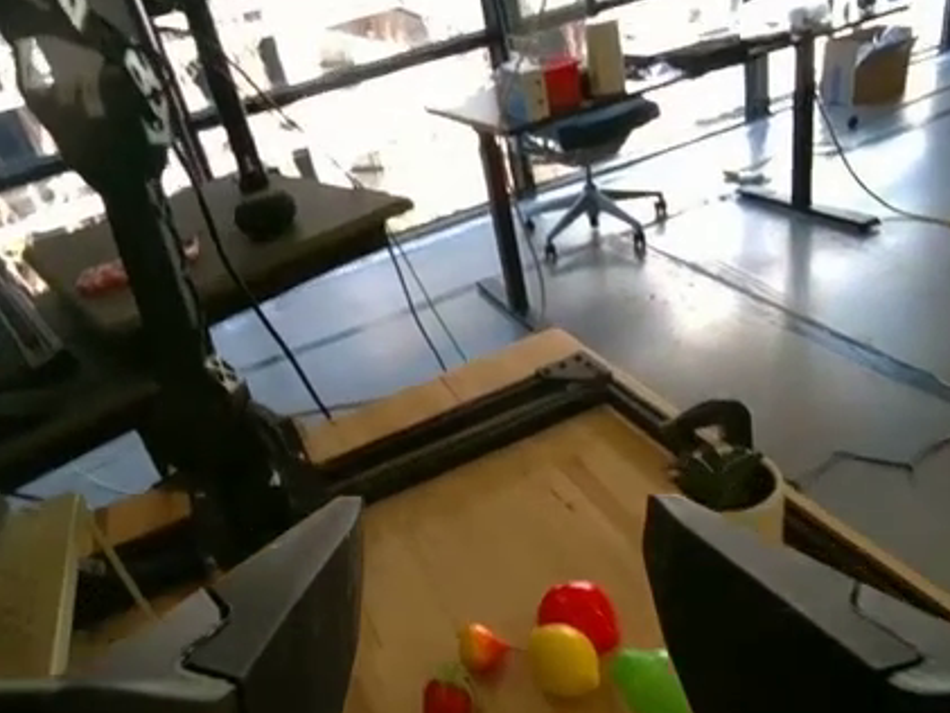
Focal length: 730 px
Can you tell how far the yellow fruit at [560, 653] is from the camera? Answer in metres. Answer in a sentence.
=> In camera coordinates, the yellow fruit at [560, 653] has a depth of 0.47 metres.
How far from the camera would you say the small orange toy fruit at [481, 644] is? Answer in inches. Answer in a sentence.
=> Looking through the camera, the small orange toy fruit at [481, 644] is about 20 inches away.
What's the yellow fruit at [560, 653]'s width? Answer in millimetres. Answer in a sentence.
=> The breadth of the yellow fruit at [560, 653] is about 44 millimetres.
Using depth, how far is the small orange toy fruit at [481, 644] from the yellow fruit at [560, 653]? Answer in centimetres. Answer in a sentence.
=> The segment joining the small orange toy fruit at [481, 644] and the yellow fruit at [560, 653] has a length of 6 centimetres.
